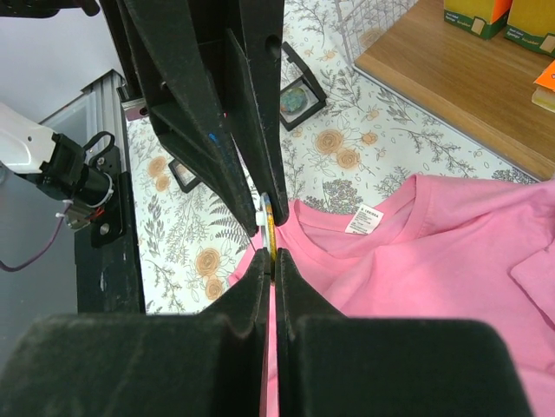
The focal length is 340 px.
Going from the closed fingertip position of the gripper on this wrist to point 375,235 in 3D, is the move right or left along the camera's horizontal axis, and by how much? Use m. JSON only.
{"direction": "right", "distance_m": 0.114}

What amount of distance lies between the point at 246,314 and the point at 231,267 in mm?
389

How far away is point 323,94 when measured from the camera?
0.478m

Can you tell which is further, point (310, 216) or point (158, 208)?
point (158, 208)

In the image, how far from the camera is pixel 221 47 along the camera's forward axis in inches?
5.82

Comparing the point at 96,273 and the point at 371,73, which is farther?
the point at 96,273

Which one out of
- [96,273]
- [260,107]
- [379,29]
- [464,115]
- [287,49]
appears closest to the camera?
[260,107]

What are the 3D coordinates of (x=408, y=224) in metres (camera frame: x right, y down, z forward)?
(0.145, 0.014, 0.377)

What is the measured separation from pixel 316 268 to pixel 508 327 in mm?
197

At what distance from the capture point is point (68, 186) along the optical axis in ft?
1.678

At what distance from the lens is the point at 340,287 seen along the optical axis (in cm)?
34.1

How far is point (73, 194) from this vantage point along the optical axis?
0.538 meters

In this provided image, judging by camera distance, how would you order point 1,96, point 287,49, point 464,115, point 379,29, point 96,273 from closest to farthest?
point 464,115 → point 287,49 → point 379,29 → point 96,273 → point 1,96

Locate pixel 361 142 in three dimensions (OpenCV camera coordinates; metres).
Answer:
(0.111, -0.093, 0.453)

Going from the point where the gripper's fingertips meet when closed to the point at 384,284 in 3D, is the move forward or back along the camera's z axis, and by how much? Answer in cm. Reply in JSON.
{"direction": "forward", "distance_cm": 22.4}

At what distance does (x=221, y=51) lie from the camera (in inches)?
5.89

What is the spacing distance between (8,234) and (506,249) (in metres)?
0.858

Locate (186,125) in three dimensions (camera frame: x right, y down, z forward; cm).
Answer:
(-4.5, -4.3, 16.7)

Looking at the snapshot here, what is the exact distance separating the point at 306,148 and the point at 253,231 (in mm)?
336

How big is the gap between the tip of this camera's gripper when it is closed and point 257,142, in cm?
5.0

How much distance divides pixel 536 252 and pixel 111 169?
0.636 m

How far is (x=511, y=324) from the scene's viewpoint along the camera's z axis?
31.9 centimetres

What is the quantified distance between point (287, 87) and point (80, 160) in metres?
0.341

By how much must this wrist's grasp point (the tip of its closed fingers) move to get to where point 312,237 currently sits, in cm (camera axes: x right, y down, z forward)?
(4.5, 1.2, 27.7)

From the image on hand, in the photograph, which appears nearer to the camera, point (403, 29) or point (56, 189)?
point (403, 29)

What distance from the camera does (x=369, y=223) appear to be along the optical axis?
0.402 m

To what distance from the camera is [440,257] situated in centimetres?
36.3
